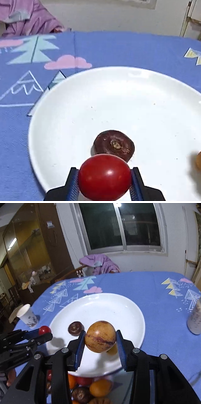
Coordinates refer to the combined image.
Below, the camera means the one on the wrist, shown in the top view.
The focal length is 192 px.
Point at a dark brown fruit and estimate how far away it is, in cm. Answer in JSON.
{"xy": [113, 144], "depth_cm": 19.1}
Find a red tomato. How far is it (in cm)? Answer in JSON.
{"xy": [104, 178], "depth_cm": 10.5}
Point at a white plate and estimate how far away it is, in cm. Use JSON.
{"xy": [150, 108], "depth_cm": 27.6}
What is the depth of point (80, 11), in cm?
109.4
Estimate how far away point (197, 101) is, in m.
0.269
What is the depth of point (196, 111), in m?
0.267
